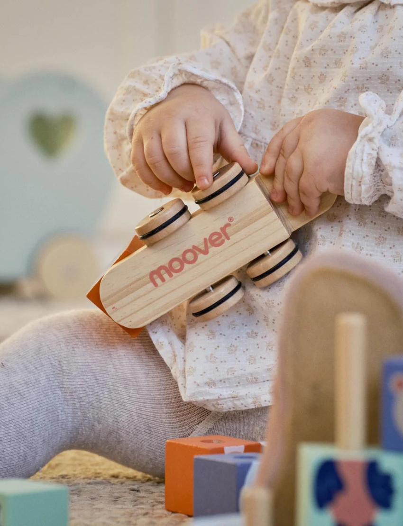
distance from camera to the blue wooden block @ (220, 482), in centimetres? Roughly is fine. 58
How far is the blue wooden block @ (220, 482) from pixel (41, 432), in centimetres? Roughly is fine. 20
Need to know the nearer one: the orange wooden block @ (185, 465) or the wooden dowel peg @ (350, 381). wooden dowel peg
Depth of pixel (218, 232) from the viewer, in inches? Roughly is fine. 29
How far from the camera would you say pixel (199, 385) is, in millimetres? 729
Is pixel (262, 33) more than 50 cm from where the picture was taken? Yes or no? Yes.
